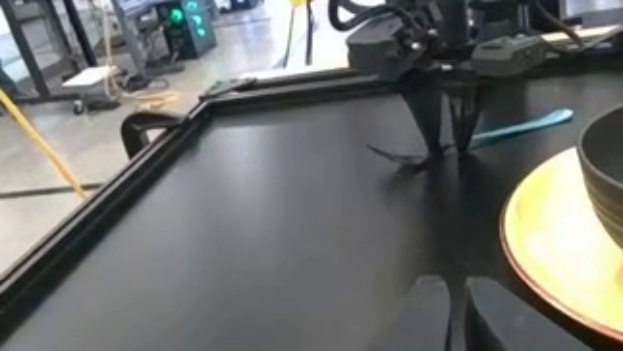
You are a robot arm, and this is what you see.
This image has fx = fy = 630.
Which one is more in the foreground, the surface at [529, 110] or the surface at [352, 301]?
=> the surface at [352, 301]
Which one is more in the foreground, the surface at [134, 18] or the surface at [535, 53]?
=> the surface at [535, 53]
Which one is more in the foreground, the surface at [242, 58] or the surface at [467, 39]?
=> the surface at [467, 39]
how far away is the surface at [135, 18] from the camera in this shot
=> 4914 mm
Tell me how far it is between the surface at [467, 39] and the surface at [535, 53].
=> 61 mm
